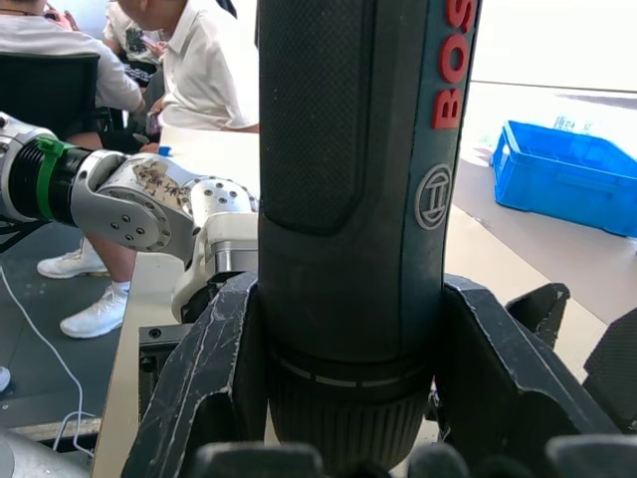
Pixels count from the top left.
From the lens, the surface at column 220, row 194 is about 26 cm away.
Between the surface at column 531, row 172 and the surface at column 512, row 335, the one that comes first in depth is the surface at column 512, row 335.
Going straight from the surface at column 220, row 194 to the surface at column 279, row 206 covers 21 cm.
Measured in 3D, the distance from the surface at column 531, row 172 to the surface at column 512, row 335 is 56 cm.
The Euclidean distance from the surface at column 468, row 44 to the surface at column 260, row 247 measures 5 cm.
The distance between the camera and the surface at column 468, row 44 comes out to 6 cm.
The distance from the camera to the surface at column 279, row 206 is 7 cm.
